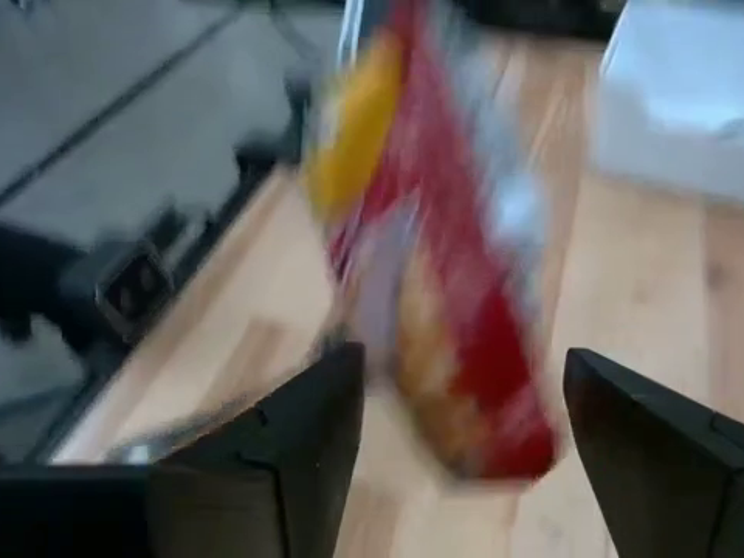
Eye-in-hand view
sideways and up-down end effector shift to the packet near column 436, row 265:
0.8 cm left and 2.5 cm up
